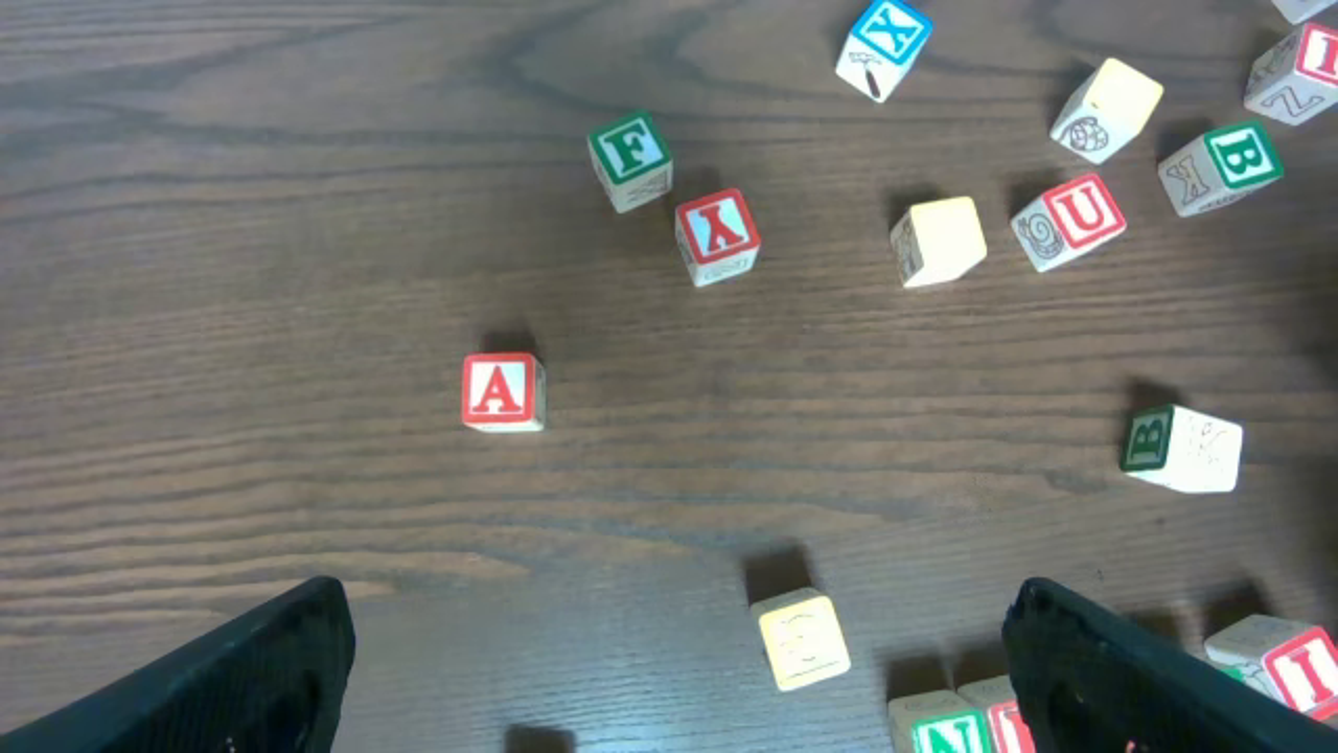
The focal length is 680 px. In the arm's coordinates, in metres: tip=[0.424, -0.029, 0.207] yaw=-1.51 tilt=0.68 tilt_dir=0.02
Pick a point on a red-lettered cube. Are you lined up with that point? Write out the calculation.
Red-lettered cube: pixel (504, 394)
Going straight down, the gripper lands at: (656, 558)
Offset right in the image ~ -0.065 m
Offset up in the image ~ 0.068 m
Image right, in the arm's axes = (cos(yaw), sin(yaw)) = (cos(-1.51), sin(-1.51)) = (0.061, -0.998)
Image up, in the arm's axes = (-sin(yaw), cos(yaw)) = (0.998, 0.061)
Move = offset right * image right + offset up * image up = -0.065 * (0.061, -0.998) + 0.068 * (0.998, 0.061) = (0.064, 0.069) m
Goal = tip + move = (0.424, -0.029) + (0.064, 0.069) = (0.488, 0.040) m
Distance to move = sqrt(0.064**2 + 0.069**2) = 0.094 m
Lined up (within 0.02 m)? 0.094 >= 0.02, so no
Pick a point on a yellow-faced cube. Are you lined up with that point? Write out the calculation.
Yellow-faced cube: pixel (797, 615)
Going straight down, the gripper lands at: (656, 558)
Offset right in the image ~ 0.057 m
Offset up in the image ~ -0.020 m
Image right, in the arm's axes = (cos(yaw), sin(yaw)) = (cos(-1.51), sin(-1.51)) = (0.061, -0.998)
Image up, in the arm's axes = (-sin(yaw), cos(yaw)) = (0.998, 0.061)
Move = offset right * image right + offset up * image up = 0.057 * (0.061, -0.998) + (-0.020) * (0.998, 0.061) = (-0.016, -0.058) m
Goal = tip + move = (0.424, -0.029) + (-0.016, -0.058) = (0.408, -0.087) m
Distance to move = sqrt((-0.016)**2 + (-0.058)**2) = 0.060 m
Lined up (within 0.02 m)? 0.060 >= 0.02, so no
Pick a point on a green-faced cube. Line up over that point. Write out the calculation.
Green-faced cube: pixel (630, 149)
Going straight down, the gripper lands at: (656, 558)
Offset right in the image ~ -0.014 m
Offset up in the image ~ 0.181 m
Image right, in the arm's axes = (cos(yaw), sin(yaw)) = (cos(-1.51), sin(-1.51)) = (0.061, -0.998)
Image up, in the arm's axes = (-sin(yaw), cos(yaw)) = (0.998, 0.061)
Move = offset right * image right + offset up * image up = -0.014 * (0.061, -0.998) + 0.181 * (0.998, 0.061) = (0.180, 0.025) m
Goal = tip + move = (0.424, -0.029) + (0.180, 0.025) = (0.604, -0.004) m
Distance to move = sqrt(0.180**2 + 0.025**2) = 0.182 m
Already lined up (within 0.02 m)? 0.182 >= 0.02, so no
